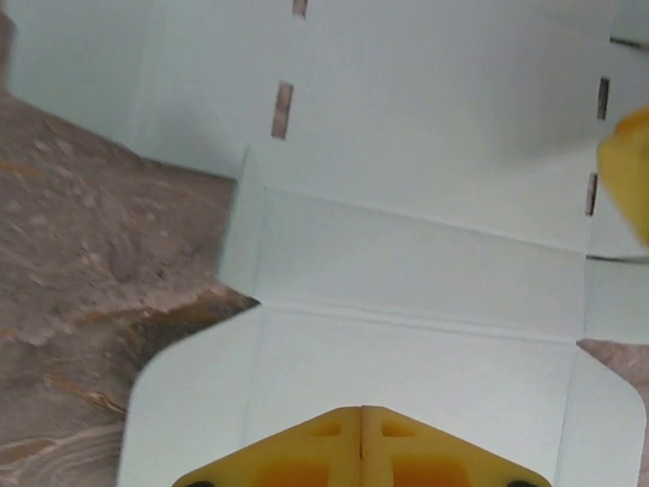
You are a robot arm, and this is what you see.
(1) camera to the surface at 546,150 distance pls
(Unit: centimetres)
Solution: 20.4 cm.
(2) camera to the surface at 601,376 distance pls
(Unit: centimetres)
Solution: 21.0 cm.
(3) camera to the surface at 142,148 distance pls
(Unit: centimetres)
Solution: 15.6 cm.
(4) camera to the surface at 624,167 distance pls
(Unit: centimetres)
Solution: 14.3 cm.
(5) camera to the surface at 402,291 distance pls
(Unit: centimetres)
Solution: 18.1 cm.
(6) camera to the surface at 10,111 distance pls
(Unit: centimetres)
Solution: 14.6 cm.
